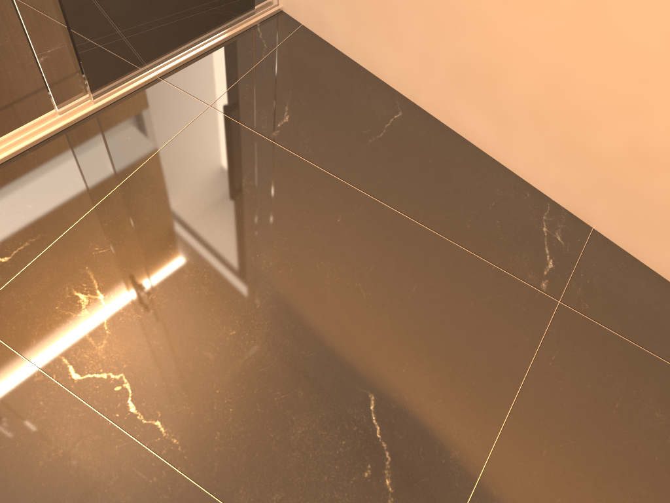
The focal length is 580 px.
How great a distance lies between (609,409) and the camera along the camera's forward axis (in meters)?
1.59

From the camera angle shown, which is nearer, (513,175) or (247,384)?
(247,384)

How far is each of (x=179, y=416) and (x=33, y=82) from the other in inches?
51.7

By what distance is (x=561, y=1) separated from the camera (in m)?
1.56

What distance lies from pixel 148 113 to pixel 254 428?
3.75 feet

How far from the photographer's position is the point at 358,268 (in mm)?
1748

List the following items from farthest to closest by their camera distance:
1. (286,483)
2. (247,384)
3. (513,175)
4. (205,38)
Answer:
(205,38) → (513,175) → (247,384) → (286,483)

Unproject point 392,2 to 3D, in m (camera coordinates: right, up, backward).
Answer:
(0.19, 0.84, -1.95)

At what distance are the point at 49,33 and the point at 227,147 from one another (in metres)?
0.61

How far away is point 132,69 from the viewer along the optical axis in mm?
1985

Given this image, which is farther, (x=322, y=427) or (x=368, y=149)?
(x=368, y=149)

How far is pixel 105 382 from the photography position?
1482 mm

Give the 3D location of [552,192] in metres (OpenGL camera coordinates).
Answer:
(0.74, 0.20, -1.96)

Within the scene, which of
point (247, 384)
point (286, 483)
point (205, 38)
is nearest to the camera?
point (286, 483)

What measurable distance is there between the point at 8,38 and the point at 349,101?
4.13 feet

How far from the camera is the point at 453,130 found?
83.0 inches

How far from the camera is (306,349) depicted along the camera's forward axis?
1.59 m

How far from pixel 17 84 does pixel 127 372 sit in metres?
1.15

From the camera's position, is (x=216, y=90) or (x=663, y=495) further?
(x=216, y=90)

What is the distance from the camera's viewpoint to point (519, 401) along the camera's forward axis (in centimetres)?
158

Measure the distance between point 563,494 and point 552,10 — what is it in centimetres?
128

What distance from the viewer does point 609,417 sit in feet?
5.19

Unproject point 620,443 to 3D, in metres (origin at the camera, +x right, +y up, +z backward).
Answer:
(0.76, -0.51, -1.54)
